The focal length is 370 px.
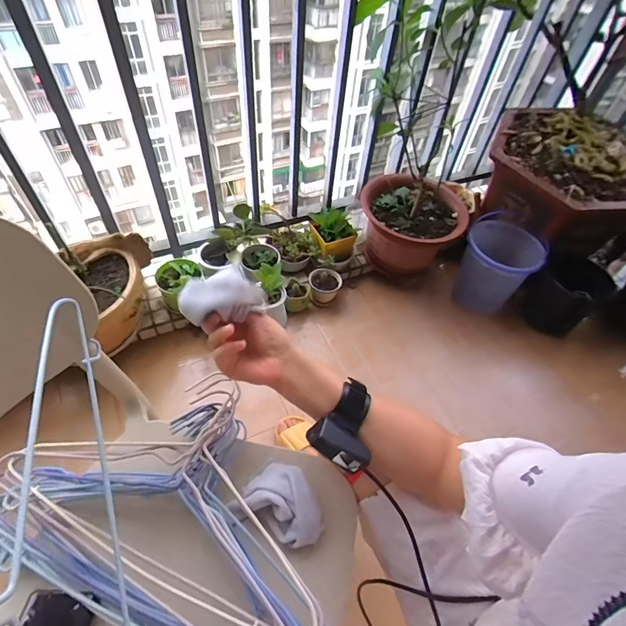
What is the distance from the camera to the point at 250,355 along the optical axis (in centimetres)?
42.2

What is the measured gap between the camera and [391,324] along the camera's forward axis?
113.6cm

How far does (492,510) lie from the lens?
34.0 centimetres

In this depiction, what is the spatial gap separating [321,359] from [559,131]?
0.87m

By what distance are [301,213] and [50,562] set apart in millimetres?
1006

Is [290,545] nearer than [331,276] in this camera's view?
Yes

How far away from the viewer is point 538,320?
1.10 m

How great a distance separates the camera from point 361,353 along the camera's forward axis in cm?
110.4

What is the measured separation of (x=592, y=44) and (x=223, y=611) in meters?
1.49

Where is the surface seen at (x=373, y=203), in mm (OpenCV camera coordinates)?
(177, -322, 1099)

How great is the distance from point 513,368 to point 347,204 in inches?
27.44

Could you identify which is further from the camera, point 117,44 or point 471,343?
point 471,343

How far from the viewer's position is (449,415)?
1.07m

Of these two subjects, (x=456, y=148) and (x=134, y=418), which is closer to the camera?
(x=134, y=418)

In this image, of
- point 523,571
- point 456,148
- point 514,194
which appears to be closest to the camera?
point 523,571

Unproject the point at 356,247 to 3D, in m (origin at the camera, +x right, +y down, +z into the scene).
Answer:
(0.142, -0.215, 1.220)

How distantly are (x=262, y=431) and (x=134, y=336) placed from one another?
0.44 meters

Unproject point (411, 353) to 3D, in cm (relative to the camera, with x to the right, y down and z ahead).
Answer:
(29.1, 12.0, 110.3)

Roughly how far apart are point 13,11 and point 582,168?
3.961 ft

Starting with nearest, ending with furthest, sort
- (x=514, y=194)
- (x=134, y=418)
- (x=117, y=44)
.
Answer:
(x=134, y=418)
(x=117, y=44)
(x=514, y=194)

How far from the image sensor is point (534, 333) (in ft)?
3.69

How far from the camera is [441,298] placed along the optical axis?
118.2cm

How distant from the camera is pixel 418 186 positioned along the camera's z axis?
1048 mm
